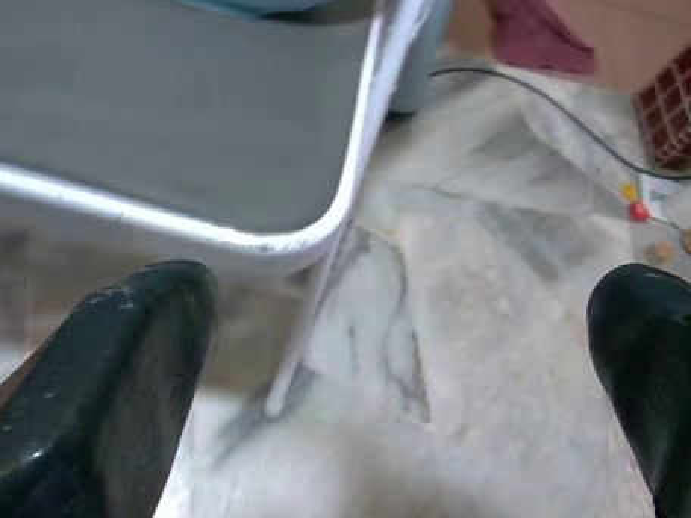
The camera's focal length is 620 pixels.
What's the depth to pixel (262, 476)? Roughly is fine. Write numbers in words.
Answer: seventy-three centimetres
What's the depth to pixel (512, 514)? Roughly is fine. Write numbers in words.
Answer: seventy-nine centimetres
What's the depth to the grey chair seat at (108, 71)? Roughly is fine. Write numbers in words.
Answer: forty-four centimetres
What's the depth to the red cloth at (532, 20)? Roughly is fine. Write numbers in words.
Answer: one hundred seventeen centimetres
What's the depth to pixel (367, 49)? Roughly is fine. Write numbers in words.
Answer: fifty-two centimetres
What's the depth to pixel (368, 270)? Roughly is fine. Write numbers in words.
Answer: eighty-eight centimetres
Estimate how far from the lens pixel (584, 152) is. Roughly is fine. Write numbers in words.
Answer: one hundred eight centimetres
